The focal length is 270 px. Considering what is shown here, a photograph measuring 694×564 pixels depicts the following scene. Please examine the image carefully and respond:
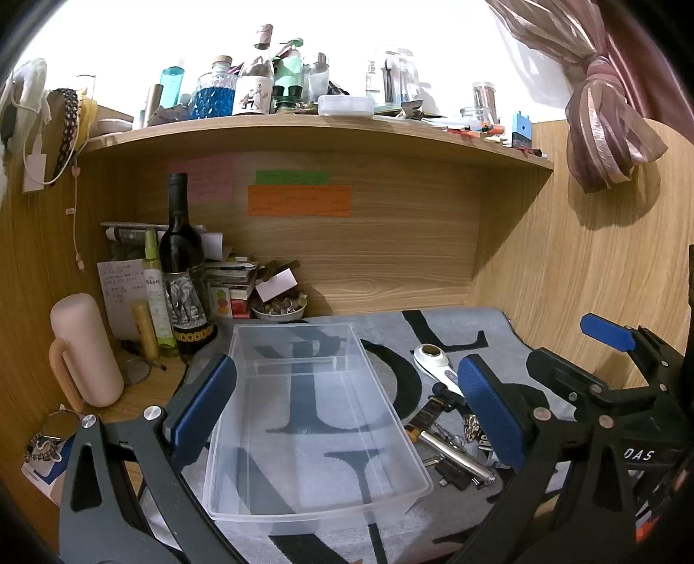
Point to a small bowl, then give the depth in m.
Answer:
(280, 310), 0.463 m

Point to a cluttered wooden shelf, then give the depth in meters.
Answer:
(304, 126), 0.270 meters

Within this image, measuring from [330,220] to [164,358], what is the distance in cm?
41.3

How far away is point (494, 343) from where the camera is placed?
1.490 feet

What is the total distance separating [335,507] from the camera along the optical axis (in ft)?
0.589

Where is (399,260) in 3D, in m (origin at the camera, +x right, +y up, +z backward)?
(0.116, 0.045, -0.586)

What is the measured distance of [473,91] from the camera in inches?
17.11

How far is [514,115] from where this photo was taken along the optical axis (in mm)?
361

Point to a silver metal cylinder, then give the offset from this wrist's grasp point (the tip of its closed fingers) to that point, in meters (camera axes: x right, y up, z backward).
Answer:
[456, 456], offset (0.115, -0.150, -0.090)

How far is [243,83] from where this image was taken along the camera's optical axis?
0.844 ft

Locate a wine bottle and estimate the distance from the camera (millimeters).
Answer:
(182, 278), 316 millimeters

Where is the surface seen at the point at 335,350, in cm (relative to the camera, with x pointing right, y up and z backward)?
(-1.8, -10.1, -38.0)

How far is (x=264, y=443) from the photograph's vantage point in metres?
0.244

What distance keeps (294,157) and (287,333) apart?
334 mm

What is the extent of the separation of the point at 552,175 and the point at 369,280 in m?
0.444

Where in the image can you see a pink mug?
(83, 352)

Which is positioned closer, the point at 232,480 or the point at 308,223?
the point at 232,480

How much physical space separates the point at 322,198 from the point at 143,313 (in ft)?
1.290

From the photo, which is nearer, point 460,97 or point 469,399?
point 469,399

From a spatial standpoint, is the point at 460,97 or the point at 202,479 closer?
the point at 202,479

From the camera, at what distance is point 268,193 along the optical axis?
19.18 inches

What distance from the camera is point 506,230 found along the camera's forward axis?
496mm

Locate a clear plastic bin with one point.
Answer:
(317, 417)
